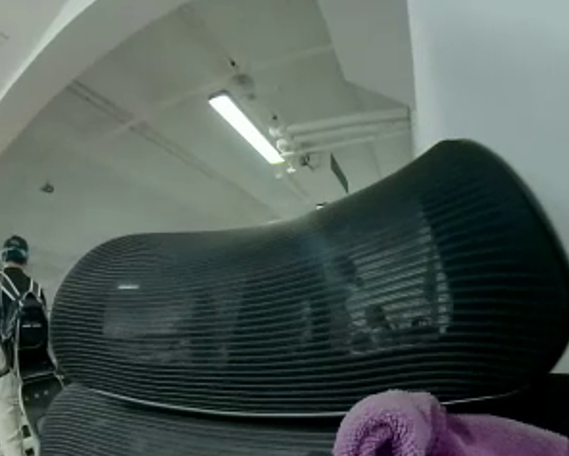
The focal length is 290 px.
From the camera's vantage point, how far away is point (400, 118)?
2.563m

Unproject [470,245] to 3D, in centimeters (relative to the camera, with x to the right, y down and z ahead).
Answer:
(7.5, 0.4, 10.5)

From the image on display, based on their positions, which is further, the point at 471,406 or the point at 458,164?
the point at 458,164

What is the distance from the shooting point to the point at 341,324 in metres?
0.146

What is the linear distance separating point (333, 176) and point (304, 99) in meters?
1.050

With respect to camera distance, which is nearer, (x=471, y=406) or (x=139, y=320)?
(x=471, y=406)

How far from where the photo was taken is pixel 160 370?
0.673 ft

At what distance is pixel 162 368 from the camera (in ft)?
0.673

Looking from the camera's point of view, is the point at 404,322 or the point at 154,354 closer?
the point at 404,322

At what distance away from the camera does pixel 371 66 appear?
623mm

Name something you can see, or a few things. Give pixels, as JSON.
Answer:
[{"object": "curved mesh headrest", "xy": [316, 297]}]

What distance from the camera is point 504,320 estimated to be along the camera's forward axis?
0.086m

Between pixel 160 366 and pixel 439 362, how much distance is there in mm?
196

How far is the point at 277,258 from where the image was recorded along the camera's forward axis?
0.636 feet

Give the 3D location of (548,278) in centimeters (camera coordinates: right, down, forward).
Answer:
(9.2, 1.2, 7.5)

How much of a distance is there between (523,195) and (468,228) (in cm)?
2.7

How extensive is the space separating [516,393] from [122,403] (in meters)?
0.279

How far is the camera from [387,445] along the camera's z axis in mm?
70
